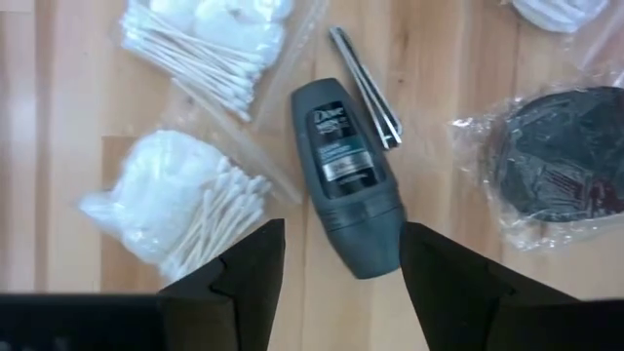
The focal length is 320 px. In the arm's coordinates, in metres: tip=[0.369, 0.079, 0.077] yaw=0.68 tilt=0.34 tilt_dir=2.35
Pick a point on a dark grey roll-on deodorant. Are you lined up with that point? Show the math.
Dark grey roll-on deodorant: pixel (346, 170)
Spot straight below the gripper: (338, 212)
Error right in the picture ≈ 0.004 m
Error up in the picture ≈ 0.020 m
Picture right, in the arm's axes = (cos(yaw), sin(yaw)) = (cos(0.68), sin(0.68)) = (0.778, 0.629)
Picture up, in the arm's axes = (-sin(yaw), cos(yaw)) = (-0.629, 0.778)
Move = error right × picture right + error up × picture up = 0.004 × (0.778, 0.629) + 0.020 × (-0.629, 0.778) = (-0.009, 0.018) m
Goal = tip + move = (0.369, 0.079) + (-0.009, 0.018) = (0.360, 0.097) m
Length of the move = √((-0.009)² + 0.018²) = 0.02012 m
Lined up (within 0.02 m)? 0.02012 ≥ 0.02, so no
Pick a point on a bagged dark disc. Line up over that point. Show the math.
Bagged dark disc: pixel (558, 157)
Spot straight below the gripper: (338, 212)
Error right in the picture ≈ 0.129 m
Error up in the picture ≈ 0.029 m
Picture right, in the arm's axes = (cos(yaw), sin(yaw)) = (cos(0.68), sin(0.68)) = (0.778, 0.629)
Picture up, in the arm's axes = (-sin(yaw), cos(yaw)) = (-0.629, 0.778)
Move = error right × picture right + error up × picture up = 0.129 × (0.778, 0.629) + 0.029 × (-0.629, 0.778) = (0.082, 0.104) m
Goal = tip + move = (0.369, 0.079) + (0.082, 0.104) = (0.451, 0.183) m
Length of the move = √(0.082² + 0.104²) = 0.132 m
Lined up before moving (within 0.02 m)? 0.132 ≥ 0.02, so no
